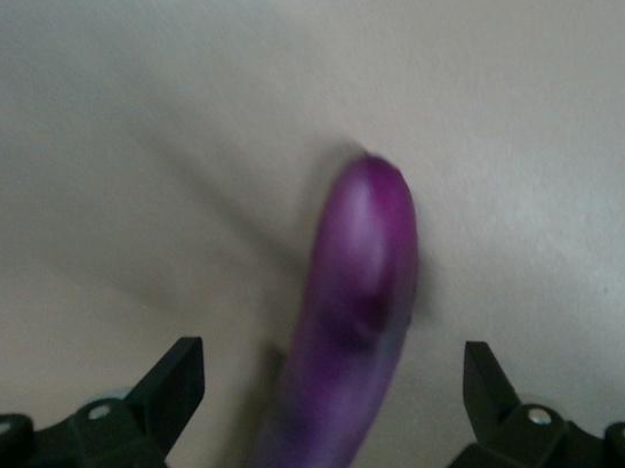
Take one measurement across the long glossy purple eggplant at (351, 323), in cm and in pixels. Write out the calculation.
Real size ~ 3.6 cm
Edge pixels: (300, 308), (402, 339)
Size in pixels = sqrt((402 - 300)**2 + (339 - 308)**2) = 107 px
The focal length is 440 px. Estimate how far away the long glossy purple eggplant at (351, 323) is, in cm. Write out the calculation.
Depth = focal length * real size / size in pixels = 440 * 3.6 / 107 = 14.8 cm
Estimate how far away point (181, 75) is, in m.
0.167
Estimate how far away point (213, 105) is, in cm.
16.9
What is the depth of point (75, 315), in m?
0.180
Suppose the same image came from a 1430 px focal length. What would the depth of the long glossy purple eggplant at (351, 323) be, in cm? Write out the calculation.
Depth = focal length * real size / size in pixels = 1430 * 3.6 / 107 = 48.1 cm
